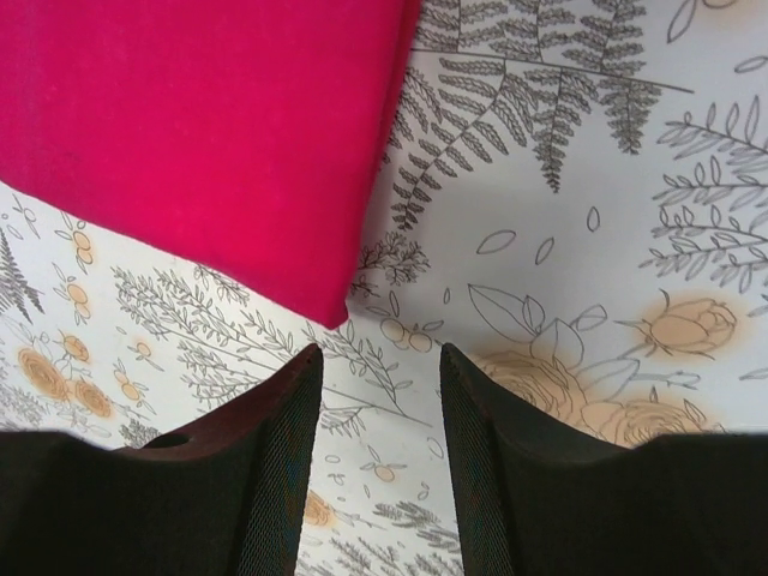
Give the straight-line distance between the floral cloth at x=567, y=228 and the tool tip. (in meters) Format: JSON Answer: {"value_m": 0.066}
